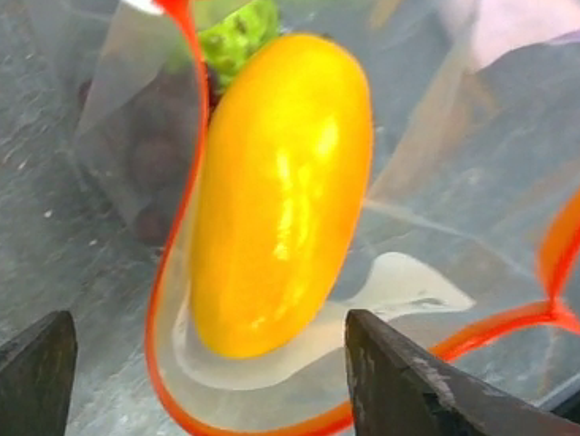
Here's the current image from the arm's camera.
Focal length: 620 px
How wide does the hand have to open to take the yellow fruit (inches)?
Approx. 2.3 inches
From end to end, how long is the yellow fruit (inches)?
Approx. 4.5 inches
The yellow fruit at (290, 135) to the bag at (495, 146), how far (inches)?
Approx. 11.3 inches
How far away from the viewer does the yellow fruit sit (inches)?
Approx. 7.9 inches
